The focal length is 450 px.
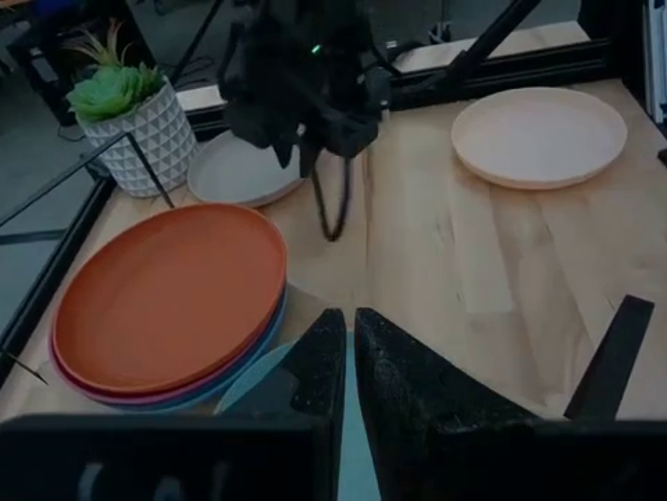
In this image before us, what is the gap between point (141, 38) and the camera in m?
2.868

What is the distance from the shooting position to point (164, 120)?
581 millimetres

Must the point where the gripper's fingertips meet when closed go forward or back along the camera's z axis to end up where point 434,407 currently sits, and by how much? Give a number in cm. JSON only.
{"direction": "back", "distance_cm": 4.8}

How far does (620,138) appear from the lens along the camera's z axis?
1.653 feet

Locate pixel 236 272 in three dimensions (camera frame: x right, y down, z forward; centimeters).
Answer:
(-8.5, 1.9, 39.2)

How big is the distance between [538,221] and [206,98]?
0.597 metres

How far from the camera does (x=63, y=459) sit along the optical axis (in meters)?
0.033

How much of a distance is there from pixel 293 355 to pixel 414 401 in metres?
0.023

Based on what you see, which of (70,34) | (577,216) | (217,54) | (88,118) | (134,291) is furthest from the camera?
(217,54)

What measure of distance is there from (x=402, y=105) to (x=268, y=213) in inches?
10.33

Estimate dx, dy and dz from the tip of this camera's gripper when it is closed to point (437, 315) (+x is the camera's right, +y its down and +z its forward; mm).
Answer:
(89, 39, 306)

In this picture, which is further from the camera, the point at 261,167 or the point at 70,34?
the point at 70,34

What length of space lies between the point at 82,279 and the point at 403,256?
309 millimetres

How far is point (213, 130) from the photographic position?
705 millimetres

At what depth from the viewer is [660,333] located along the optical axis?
0.367m

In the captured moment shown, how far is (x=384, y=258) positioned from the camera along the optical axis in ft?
1.556

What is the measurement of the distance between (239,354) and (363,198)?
282 millimetres

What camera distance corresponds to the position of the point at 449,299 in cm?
42.5

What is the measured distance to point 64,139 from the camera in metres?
2.765

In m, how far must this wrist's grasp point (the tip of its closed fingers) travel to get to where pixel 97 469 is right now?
0.080

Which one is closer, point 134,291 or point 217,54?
point 134,291

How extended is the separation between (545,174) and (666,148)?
0.128 meters

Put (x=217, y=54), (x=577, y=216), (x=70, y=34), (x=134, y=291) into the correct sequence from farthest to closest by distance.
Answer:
(x=217, y=54) → (x=70, y=34) → (x=577, y=216) → (x=134, y=291)

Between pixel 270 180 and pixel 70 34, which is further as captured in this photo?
pixel 70 34

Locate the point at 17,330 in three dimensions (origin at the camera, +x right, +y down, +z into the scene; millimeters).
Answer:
(-354, 89, 484)

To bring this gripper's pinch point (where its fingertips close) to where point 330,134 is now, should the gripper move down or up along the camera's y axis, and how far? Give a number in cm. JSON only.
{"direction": "up", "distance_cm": 12.9}

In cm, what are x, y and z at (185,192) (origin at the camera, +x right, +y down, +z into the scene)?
(-20.8, -8.1, 62.3)
